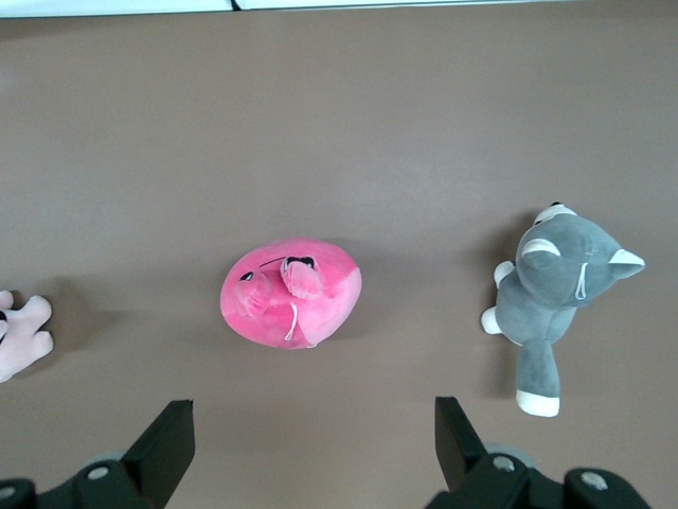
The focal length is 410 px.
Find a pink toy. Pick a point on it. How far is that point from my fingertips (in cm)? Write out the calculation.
Where the fingertips would meet: at (314, 405), depth ≈ 16.4 cm
Pink toy: at (290, 292), depth ≈ 46.2 cm
Forward = object depth - fingertip depth = 46.2 - 16.4 = 29.8 cm
Right of the fingertips ≈ -4.6 cm
Down from the fingertips ≈ -1.9 cm
Straight-line distance = sqrt(forward^2 + right^2 + down^2) = sqrt(29.8^2 + (-4.6)^2 + (-1.9)^2) = 30.2 cm
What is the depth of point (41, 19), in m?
0.607
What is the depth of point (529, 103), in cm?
60.0
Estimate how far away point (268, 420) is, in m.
0.648
